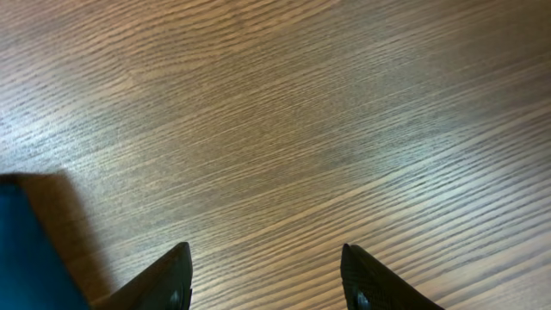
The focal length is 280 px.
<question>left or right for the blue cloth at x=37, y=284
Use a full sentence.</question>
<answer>The blue cloth at x=37, y=284 is positioned to the gripper's left.</answer>
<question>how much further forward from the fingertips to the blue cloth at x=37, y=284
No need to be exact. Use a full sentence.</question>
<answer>Moving straight along its axis, the tool tip reaches the level of the blue cloth at x=37, y=284 after 5 cm.</answer>
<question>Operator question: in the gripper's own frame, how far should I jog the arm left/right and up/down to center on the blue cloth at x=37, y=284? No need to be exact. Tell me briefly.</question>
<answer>Move 15 cm left and 8 cm down.</answer>
